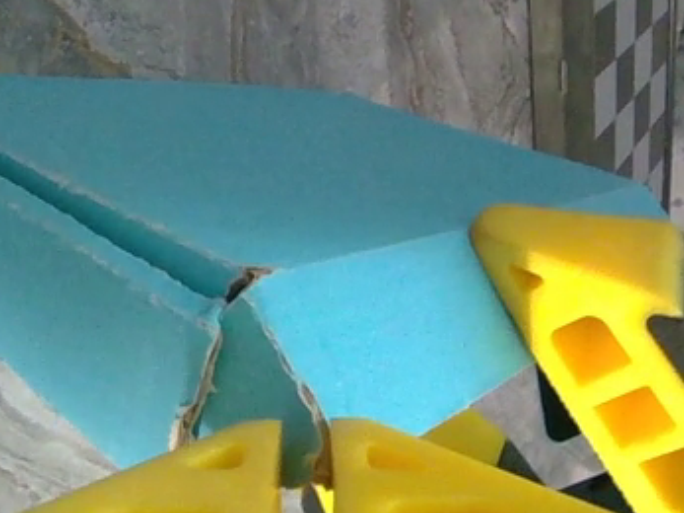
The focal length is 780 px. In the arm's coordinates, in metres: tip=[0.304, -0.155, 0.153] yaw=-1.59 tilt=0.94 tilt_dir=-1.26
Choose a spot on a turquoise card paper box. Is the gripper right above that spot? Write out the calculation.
Turquoise card paper box: at (142, 190)
Where the gripper would land: (136, 391)
Gap right in the image ~ 0.014 m
Gap up in the image ~ 0.025 m
Image right, in the arm's axes = (cos(yaw), sin(yaw)) = (cos(-1.59), sin(-1.59)) = (-0.019, -1.000)
Image up, in the arm's axes = (-sin(yaw), cos(yaw)) = (1.000, -0.019)
Move = gap right * image right + gap up * image up = 0.014 * (-0.019, -1.000) + 0.025 * (1.000, -0.019) = (0.025, -0.014) m
Goal = tip + move = (0.304, -0.155) + (0.025, -0.014) = (0.329, -0.169) m
Distance to move = sqrt(0.025**2 + (-0.014)**2) = 0.029 m
Lined up (within 0.02 m)? 0.029 >= 0.02, so no
